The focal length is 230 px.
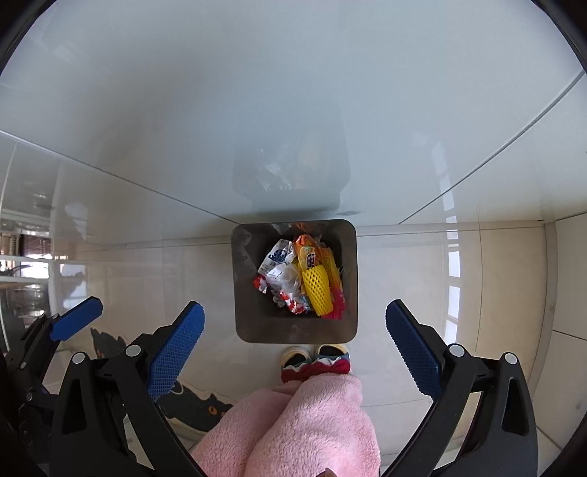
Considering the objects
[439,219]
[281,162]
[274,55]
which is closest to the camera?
[274,55]

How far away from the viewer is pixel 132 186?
0.205 metres

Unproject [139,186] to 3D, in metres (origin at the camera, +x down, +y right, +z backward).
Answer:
(-0.062, -0.176, -0.210)

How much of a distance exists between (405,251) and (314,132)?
57.1 centimetres

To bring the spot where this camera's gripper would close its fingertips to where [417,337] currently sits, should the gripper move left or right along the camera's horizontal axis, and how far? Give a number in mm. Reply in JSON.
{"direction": "right", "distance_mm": 48}

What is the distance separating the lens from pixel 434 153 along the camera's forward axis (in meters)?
0.163

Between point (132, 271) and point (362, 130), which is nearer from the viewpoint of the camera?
point (362, 130)

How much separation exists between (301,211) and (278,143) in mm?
234

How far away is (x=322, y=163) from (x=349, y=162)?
2.6 cm

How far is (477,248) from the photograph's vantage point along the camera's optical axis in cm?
56.3

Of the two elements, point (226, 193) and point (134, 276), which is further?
point (134, 276)

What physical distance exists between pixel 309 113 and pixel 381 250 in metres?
0.566

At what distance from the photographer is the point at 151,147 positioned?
0.443 ft

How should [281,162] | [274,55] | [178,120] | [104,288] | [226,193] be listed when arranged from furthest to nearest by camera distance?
[104,288]
[226,193]
[281,162]
[178,120]
[274,55]

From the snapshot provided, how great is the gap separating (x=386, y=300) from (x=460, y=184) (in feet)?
1.464

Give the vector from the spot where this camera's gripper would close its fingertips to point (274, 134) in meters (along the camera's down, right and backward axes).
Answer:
(-0.110, -0.014, -0.015)

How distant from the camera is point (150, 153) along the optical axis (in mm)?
145

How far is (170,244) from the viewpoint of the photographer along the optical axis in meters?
0.764

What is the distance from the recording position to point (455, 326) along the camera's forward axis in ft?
1.834

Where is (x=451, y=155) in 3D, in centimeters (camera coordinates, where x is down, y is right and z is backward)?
(-8.0, 14.7, -16.0)

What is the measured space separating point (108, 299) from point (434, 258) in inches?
55.84

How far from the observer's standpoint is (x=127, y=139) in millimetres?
116

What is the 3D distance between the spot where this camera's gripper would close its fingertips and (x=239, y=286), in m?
0.248

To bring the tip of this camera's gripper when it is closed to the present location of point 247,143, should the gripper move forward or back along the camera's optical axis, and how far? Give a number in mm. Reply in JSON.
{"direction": "forward", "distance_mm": 25}

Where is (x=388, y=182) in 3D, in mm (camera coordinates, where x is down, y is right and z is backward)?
(-70, 113, -244)

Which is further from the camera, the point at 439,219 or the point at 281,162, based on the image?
the point at 439,219

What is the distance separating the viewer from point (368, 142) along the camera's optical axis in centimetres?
15.6
